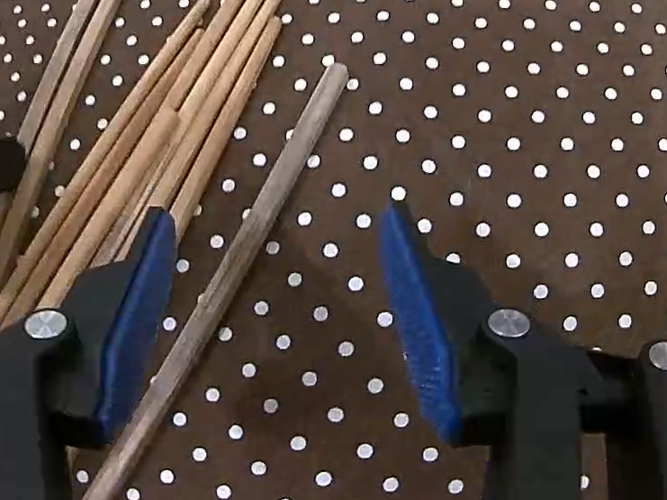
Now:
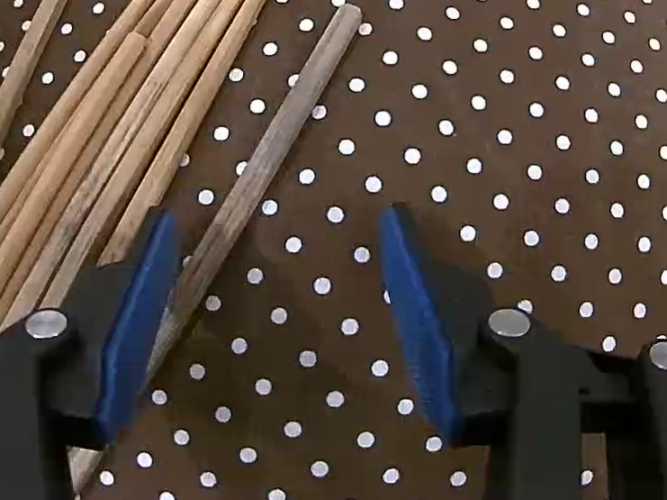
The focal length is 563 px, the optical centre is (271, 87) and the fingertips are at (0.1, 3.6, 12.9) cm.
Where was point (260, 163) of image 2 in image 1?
[262, 210]
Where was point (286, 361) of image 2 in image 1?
[291, 382]
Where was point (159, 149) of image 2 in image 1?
[174, 201]
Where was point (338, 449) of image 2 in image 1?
[340, 460]
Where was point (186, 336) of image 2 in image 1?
[202, 363]
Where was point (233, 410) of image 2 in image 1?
[245, 428]
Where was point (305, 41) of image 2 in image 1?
[300, 99]
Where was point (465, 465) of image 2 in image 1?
[464, 470]
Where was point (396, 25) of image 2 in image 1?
[380, 78]
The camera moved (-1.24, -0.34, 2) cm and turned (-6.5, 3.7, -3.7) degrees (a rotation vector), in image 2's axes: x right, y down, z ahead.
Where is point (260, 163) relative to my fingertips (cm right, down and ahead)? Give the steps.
In image 1: (262, 210)
Lens distortion: small
Without the rotation = (262, 210) rotated by (6.5, -3.7, 3.7) degrees = (220, 143)
Disparity in x = 220 − 260 = -40 px
Pixels from centre = 220 − 271 = -51 px
Depth = (focal length × move right − pixels from centre × move ahead) / disparity = (563 × (-1.24) − (-51) × 2) / (-40) = (-698.12 − (-102)) / (-40) = -596.12 / (-40) = 14.9 cm
Right of the camera = (x − centre x) × depth / focal length = (260 − 271) × 14.9 / 563 = -0.3 cm
Down from the camera = (y − centre y) × depth / focal length = (163 − 87) × 14.9 / 563 = 2.0 cm
From the fingertips = (right, down, depth) − fingertips = (-0.3, 2.0, 14.9) − (0.1, 3.6, 12.9) = (-0.4, -1.6, 2.0) cm
Would the fingertips close on that exact spot? no
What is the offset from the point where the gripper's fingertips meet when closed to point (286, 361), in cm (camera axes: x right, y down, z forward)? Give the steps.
In image 1: (291, 382)
Lens distortion: too large to triangulate
Estimated depth ≈ 13.0 cm
Right of the camera ≈ 0.4 cm
Down from the camera ≈ 6.9 cm
From the fingertips = (right, down, depth) − fingertips = (0.4, 6.9, 13.0) − (0.1, 3.6, 12.9) = (0.3, 3.3, 0.1) cm
Would the fingertips close on that exact spot? no
